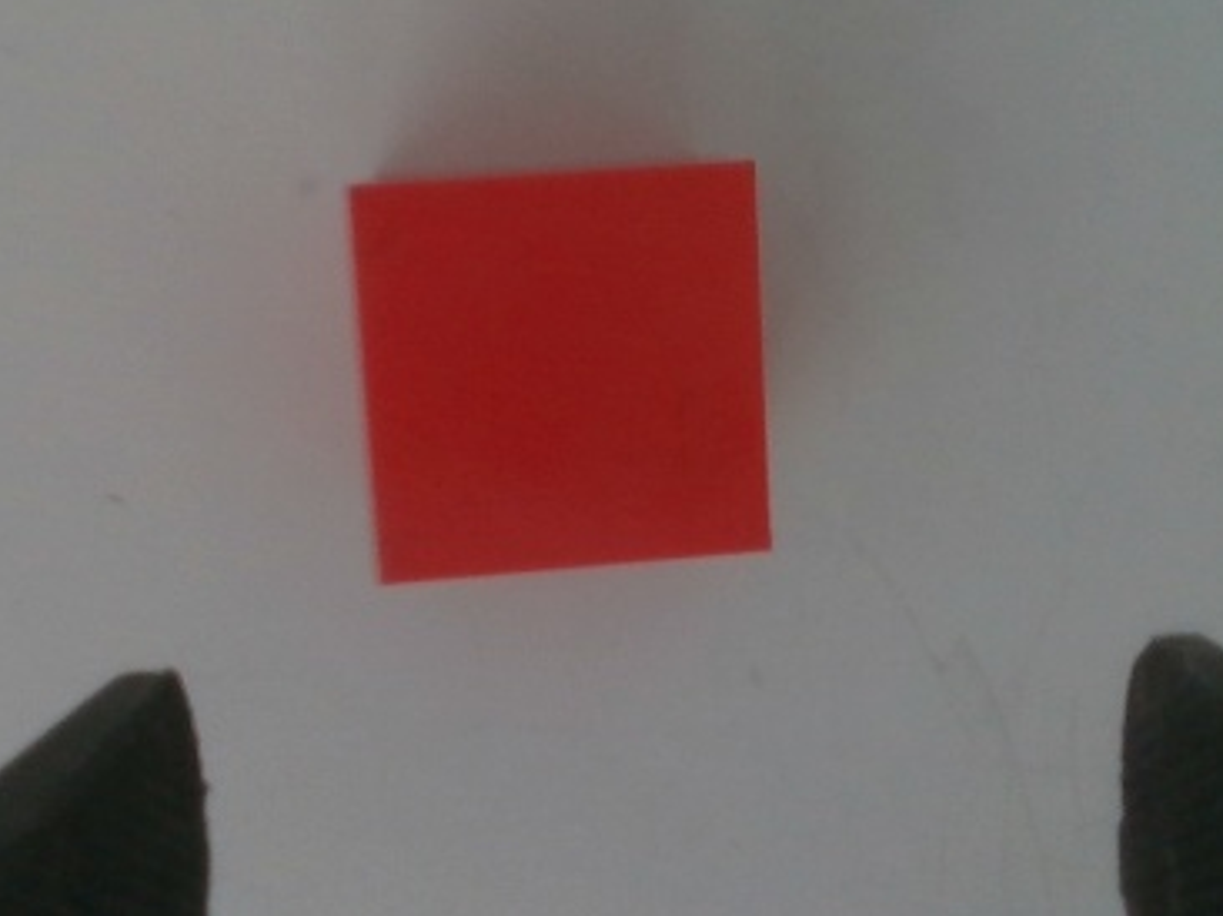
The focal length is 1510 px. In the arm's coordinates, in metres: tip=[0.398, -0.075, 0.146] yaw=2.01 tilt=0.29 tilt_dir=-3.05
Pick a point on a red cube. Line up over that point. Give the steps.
Red cube: at (559, 366)
Where the gripper would land: (619, 564)
Gap right in the picture ~ -0.005 m
Gap up in the picture ~ 0.024 m
Picture right, in the arm's axes = (cos(yaw), sin(yaw)) = (cos(2.01), sin(2.01)) = (-0.425, 0.905)
Picture up, in the arm's axes = (-sin(yaw), cos(yaw)) = (-0.905, -0.425)
Move = gap right * picture right + gap up * picture up = -0.005 * (-0.425, 0.905) + 0.024 * (-0.905, -0.425) = (-0.020, -0.015) m
New position = tip + move = (0.398, -0.075) + (-0.020, -0.015) = (0.378, -0.090) m
Length of the move = sqrt((-0.020)**2 + (-0.015)**2) = 0.025 m
Lined up before moving (within 0.02 m)? 0.025 >= 0.02, so no
